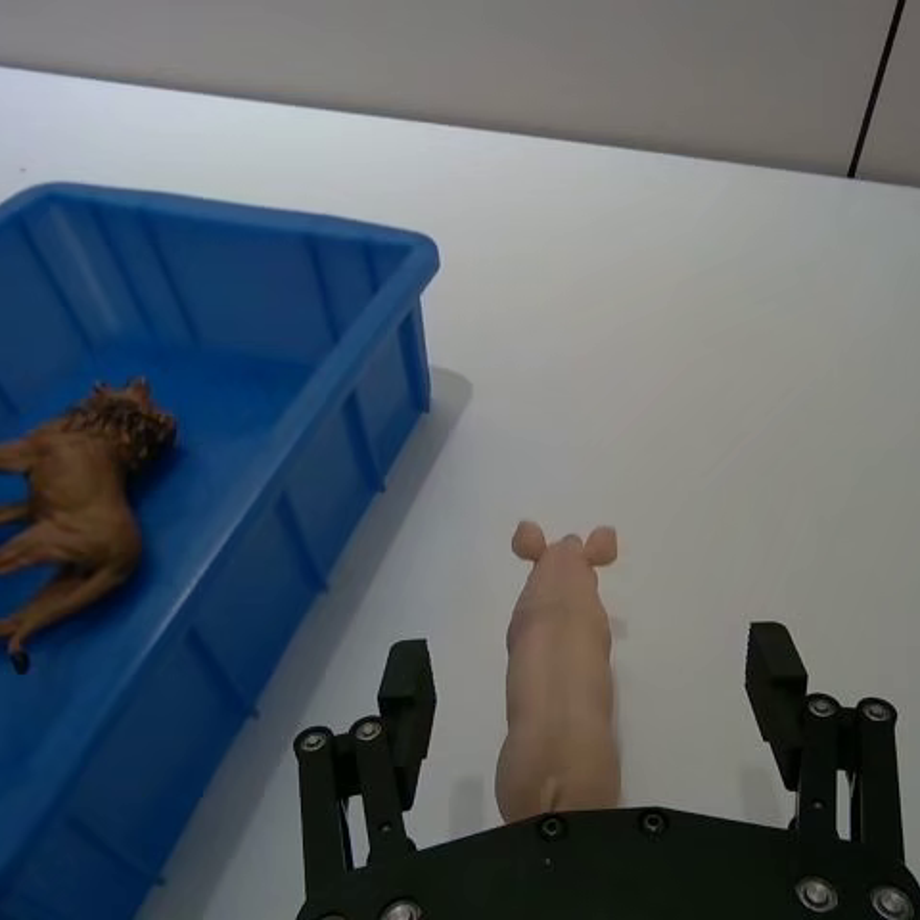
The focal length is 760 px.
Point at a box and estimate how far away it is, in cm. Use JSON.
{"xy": [248, 215], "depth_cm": 29.4}
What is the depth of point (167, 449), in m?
0.301
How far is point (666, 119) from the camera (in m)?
0.488
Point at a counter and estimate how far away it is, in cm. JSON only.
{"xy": [917, 384], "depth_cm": 34.5}
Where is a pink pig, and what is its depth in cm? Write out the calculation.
Location: (556, 671)
Opposite edges: (507, 671), (614, 670)
Size in the image = √((614 − 507)² + (671 − 670)²) = 107 px
Physical size ≈ 2.7 cm
Distance from the camera = focal length × physical size ÷ size in the image = 760 × 2.7 ÷ 107 = 19.2 cm
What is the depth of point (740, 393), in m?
0.339
